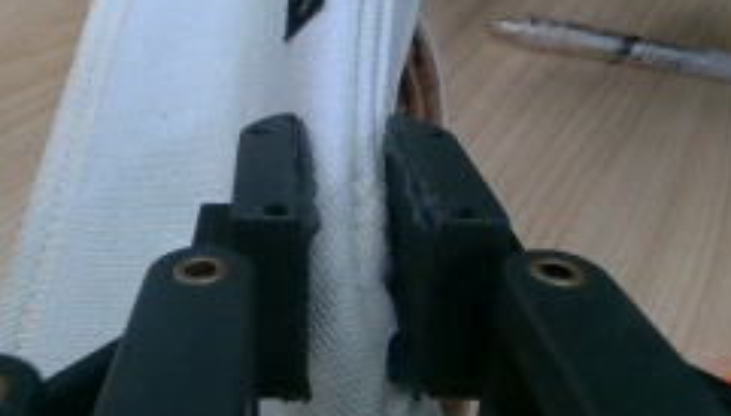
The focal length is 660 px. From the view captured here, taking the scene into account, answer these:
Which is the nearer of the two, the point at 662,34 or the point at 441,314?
the point at 441,314

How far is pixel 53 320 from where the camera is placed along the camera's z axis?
154mm

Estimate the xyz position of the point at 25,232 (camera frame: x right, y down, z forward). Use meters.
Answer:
(-0.089, 0.007, 0.165)

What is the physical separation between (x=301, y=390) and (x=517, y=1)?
0.239 meters

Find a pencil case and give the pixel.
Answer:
(265, 47)

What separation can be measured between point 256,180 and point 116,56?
127mm

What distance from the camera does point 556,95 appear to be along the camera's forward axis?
10.34 inches

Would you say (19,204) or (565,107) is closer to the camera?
(19,204)

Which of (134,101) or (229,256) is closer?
(229,256)

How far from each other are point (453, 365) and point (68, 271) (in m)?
0.113

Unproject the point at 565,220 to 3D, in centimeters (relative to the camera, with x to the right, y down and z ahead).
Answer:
(6.7, 0.4, 23.3)

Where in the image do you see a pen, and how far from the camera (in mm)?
[641, 53], 280 mm

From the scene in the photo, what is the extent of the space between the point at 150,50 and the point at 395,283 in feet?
0.438

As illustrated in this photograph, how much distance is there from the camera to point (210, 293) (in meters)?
0.072

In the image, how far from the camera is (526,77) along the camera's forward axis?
26.3cm

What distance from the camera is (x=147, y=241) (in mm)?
165

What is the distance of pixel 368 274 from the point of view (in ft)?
0.335

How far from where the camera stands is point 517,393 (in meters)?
0.078

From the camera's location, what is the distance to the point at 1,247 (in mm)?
168
